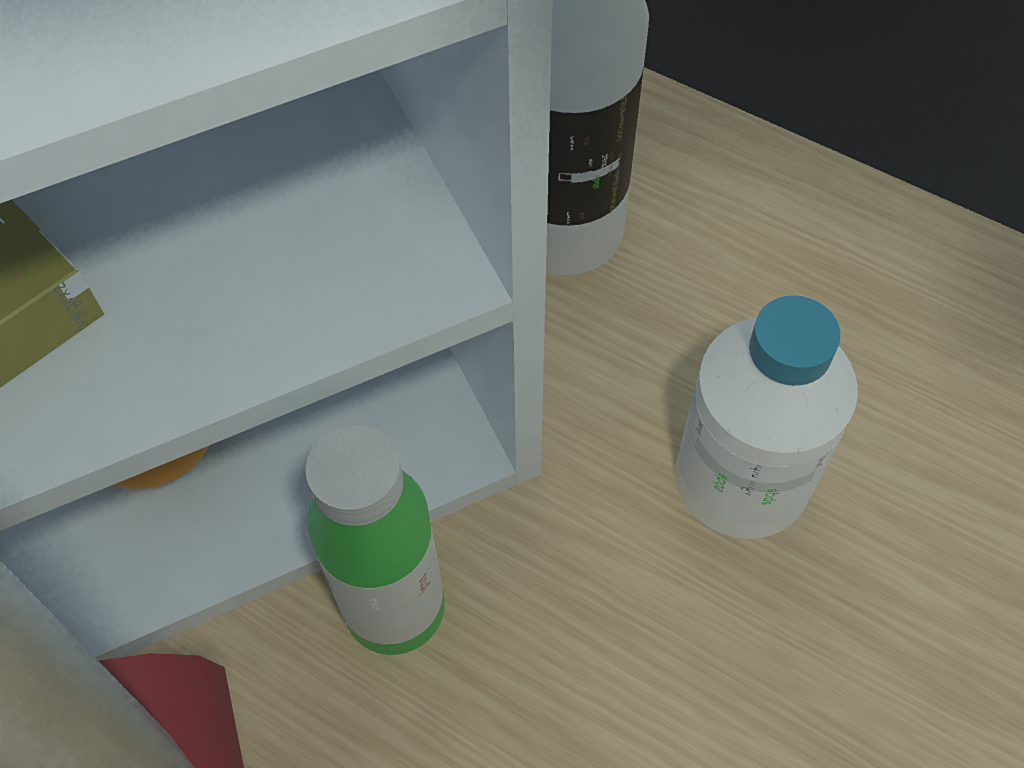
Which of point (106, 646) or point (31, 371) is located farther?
point (106, 646)

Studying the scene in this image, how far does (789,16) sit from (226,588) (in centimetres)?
167.9

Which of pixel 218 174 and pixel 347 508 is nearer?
pixel 347 508

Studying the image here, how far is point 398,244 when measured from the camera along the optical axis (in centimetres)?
40.8

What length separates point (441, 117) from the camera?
1.271 ft

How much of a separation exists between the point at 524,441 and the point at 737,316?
0.139 metres

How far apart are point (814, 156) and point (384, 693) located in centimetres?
34.6

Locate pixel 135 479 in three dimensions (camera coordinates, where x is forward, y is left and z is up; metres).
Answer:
(0.481, 0.153, -0.039)

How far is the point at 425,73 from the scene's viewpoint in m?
0.384

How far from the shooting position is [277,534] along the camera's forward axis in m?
0.501

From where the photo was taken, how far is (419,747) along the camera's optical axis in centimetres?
46.9

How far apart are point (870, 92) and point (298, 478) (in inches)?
61.09

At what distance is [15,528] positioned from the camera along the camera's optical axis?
50.3 centimetres

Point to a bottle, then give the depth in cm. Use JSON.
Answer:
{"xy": [765, 418], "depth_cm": 43.2}

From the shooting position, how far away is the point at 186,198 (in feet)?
1.373

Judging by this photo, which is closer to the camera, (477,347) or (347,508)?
(347,508)

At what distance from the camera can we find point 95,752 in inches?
7.96

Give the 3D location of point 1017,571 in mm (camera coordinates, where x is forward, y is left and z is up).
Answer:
(502, -214, -79)
